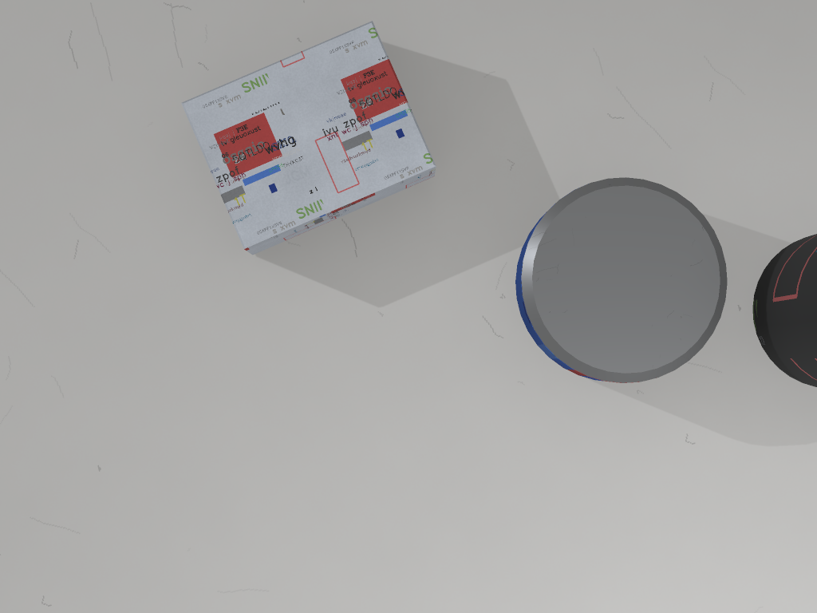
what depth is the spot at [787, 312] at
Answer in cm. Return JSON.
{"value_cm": 46.6}

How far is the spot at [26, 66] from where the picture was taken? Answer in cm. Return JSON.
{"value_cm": 52.4}

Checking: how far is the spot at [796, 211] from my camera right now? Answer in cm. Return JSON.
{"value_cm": 52.1}

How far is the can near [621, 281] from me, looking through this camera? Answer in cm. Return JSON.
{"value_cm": 48.5}

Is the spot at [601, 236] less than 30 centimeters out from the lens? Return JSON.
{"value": false}

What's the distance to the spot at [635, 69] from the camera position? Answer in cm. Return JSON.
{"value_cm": 52.4}

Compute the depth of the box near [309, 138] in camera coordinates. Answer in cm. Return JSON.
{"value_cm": 49.3}

